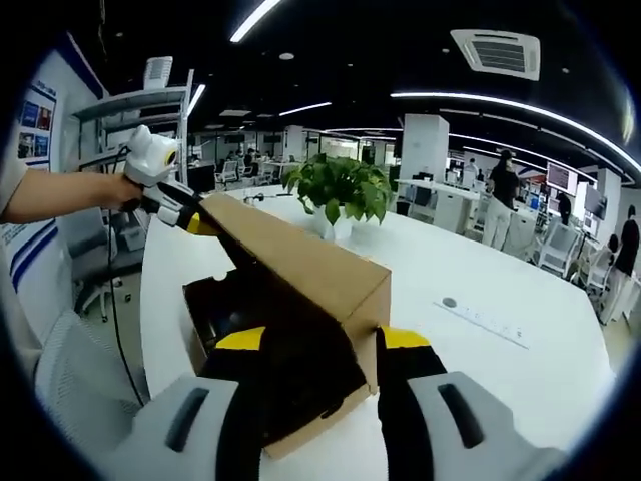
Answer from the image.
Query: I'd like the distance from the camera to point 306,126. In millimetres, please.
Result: 5875 mm
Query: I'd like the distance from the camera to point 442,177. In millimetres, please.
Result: 4786 mm
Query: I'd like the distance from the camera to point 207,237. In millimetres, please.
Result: 700 mm
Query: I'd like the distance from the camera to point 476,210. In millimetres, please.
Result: 2474 mm
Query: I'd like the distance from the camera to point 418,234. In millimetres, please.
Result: 828 mm
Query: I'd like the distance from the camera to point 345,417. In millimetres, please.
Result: 196 mm
